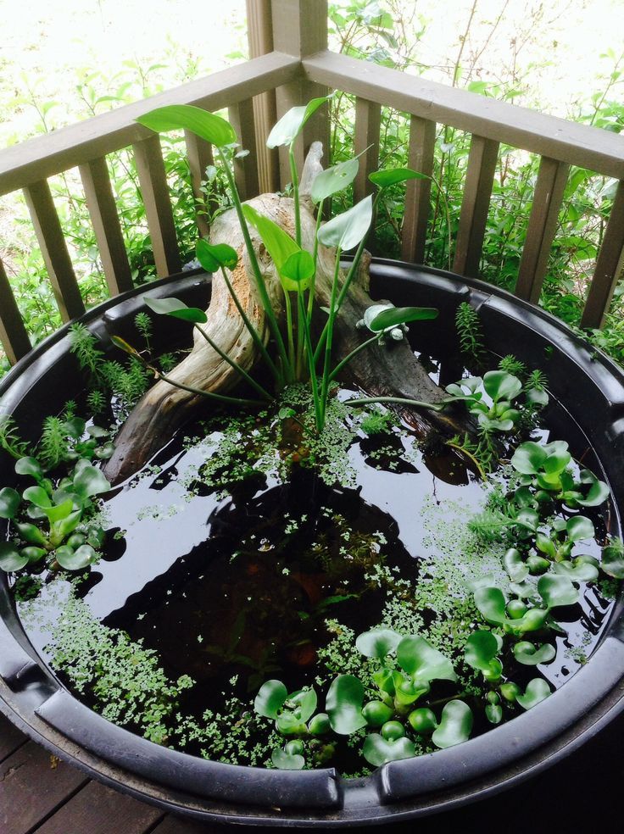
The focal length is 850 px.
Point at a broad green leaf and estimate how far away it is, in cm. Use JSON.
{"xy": [190, 123], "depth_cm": 179.5}
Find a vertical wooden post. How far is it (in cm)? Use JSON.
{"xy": [418, 189], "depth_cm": 231.7}
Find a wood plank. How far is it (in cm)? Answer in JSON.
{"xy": [541, 228], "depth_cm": 217.7}
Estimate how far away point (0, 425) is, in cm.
199.9
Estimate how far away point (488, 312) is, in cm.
227.8
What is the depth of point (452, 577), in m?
1.93
